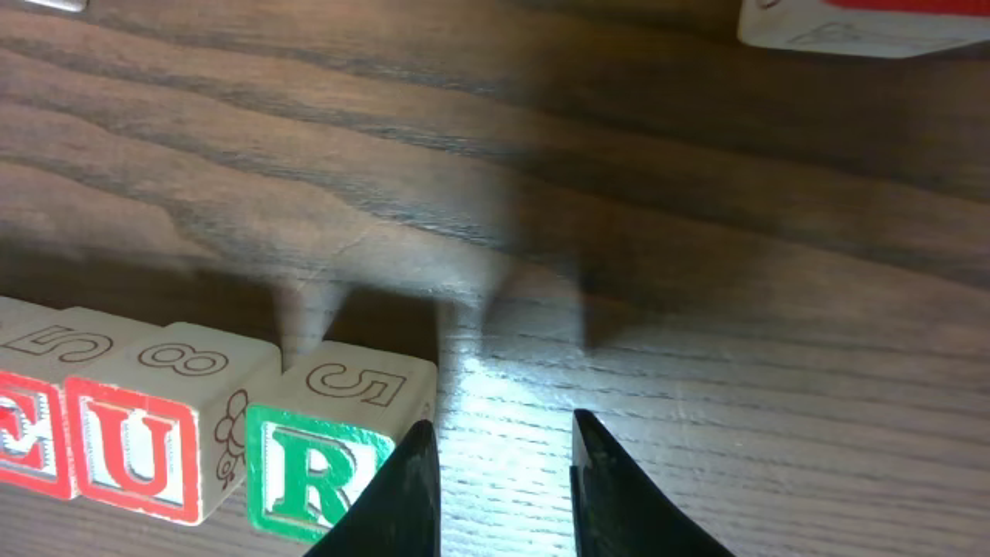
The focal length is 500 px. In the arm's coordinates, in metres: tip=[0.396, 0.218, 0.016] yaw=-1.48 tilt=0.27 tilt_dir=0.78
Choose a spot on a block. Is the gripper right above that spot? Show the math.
Block: pixel (328, 424)
Spot straight below the gripper: (507, 402)
Error right in the picture ≈ -0.029 m
Error up in the picture ≈ 0.007 m, after correcting for the viewing angle (in raw pixels, the point is below the landing spot)
Picture right, in the arm's axes = (cos(yaw), sin(yaw)) = (cos(-1.48), sin(-1.48)) = (0.091, -0.996)
Picture up, in the arm's axes = (-sin(yaw), cos(yaw)) = (0.996, 0.091)
Move = error right × picture right + error up × picture up = -0.029 × (0.091, -0.996) + 0.007 × (0.996, 0.091) = (0.004, 0.030) m
Target = tip + move = (0.396, 0.218) + (0.004, 0.030) = (0.400, 0.248) m
Length of the move = √(0.004² + 0.030²) = 0.030 m
Lined up (within 0.02 m)? 0.030 ≥ 0.02, so no
